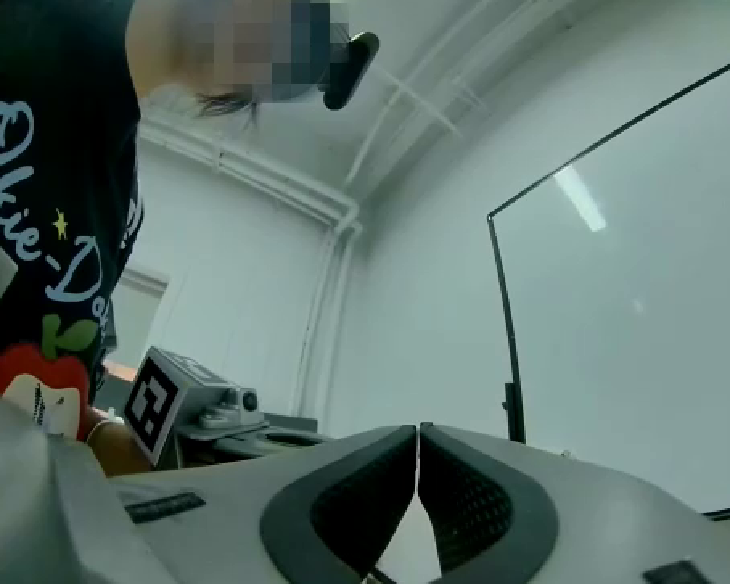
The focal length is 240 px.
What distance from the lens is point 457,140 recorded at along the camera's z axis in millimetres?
1648

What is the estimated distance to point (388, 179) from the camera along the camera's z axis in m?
2.47

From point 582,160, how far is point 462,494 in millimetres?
759

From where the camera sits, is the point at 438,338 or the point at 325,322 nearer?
the point at 438,338

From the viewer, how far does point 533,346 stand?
451mm

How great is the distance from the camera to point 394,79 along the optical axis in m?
1.40

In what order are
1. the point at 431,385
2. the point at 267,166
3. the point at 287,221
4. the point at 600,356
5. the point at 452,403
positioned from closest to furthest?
1. the point at 600,356
2. the point at 452,403
3. the point at 431,385
4. the point at 267,166
5. the point at 287,221

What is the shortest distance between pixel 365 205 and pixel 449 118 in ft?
4.16

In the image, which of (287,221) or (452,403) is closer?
(452,403)

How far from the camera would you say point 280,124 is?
2198mm

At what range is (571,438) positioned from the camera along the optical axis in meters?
0.30

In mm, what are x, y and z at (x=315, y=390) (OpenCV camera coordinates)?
(-369, 696, 1689)

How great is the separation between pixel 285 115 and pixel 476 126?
1.79m

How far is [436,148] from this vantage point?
191.9 centimetres

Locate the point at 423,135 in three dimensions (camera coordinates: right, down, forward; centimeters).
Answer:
(48.6, -146.3, 200.1)

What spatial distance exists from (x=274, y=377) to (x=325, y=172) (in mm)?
1971

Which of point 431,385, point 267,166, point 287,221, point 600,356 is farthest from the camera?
point 287,221

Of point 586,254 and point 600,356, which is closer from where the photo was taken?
point 600,356

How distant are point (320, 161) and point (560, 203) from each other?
2460 millimetres

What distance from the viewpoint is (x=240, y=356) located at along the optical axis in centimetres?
157.9

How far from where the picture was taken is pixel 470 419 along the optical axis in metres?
0.85

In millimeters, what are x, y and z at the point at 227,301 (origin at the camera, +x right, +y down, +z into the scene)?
(-982, 61, 1682)

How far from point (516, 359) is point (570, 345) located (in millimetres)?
132
